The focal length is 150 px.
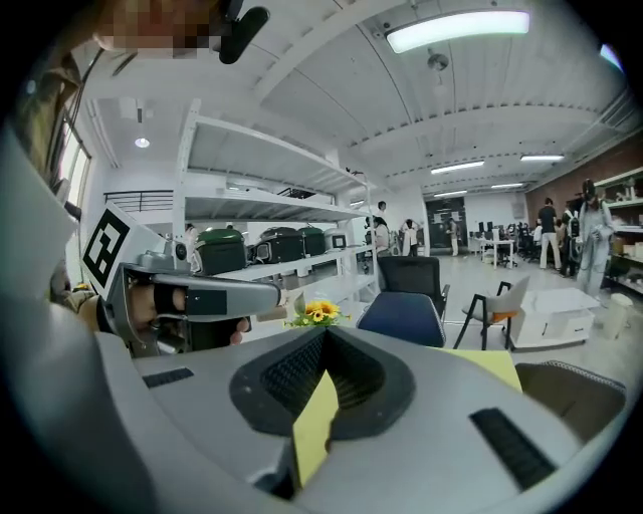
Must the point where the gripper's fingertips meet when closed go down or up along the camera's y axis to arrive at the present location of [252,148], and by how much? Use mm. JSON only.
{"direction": "up", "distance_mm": 770}

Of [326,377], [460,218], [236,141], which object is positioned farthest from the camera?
[460,218]

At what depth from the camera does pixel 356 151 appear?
8.481 ft

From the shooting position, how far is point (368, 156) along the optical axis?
294.3 centimetres

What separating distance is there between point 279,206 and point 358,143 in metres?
2.384

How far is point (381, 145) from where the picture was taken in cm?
228.4

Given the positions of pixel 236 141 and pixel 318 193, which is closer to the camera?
pixel 236 141

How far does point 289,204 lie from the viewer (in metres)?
0.964

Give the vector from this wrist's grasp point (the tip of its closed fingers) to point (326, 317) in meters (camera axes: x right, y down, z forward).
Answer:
(0.004, 0.159, 0.356)

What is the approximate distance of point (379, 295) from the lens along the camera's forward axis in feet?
2.717

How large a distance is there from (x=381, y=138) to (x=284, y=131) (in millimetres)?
1660

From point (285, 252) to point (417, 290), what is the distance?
1.045m

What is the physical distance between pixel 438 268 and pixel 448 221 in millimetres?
5592

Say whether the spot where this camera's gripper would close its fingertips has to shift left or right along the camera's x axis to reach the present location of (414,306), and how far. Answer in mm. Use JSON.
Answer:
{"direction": "right", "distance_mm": 452}

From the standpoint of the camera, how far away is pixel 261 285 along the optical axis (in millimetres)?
126

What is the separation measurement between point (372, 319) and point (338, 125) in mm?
2631

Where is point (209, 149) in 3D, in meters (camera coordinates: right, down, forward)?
(-0.784, -0.686, 0.746)

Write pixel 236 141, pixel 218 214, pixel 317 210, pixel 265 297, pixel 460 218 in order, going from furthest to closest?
1. pixel 460 218
2. pixel 317 210
3. pixel 218 214
4. pixel 236 141
5. pixel 265 297

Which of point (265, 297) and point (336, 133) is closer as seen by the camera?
point (265, 297)

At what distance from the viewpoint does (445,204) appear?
4.746 m

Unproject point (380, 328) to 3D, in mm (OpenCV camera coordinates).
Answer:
(276, 400, 712)

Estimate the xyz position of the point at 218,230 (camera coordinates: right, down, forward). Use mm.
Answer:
(-629, -123, 767)

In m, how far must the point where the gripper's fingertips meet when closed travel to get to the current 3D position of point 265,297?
0.053

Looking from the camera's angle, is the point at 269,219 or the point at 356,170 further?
the point at 356,170

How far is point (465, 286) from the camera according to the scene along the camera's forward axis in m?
2.468

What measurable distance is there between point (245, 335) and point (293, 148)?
1300 millimetres

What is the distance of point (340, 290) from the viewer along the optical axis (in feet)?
5.199
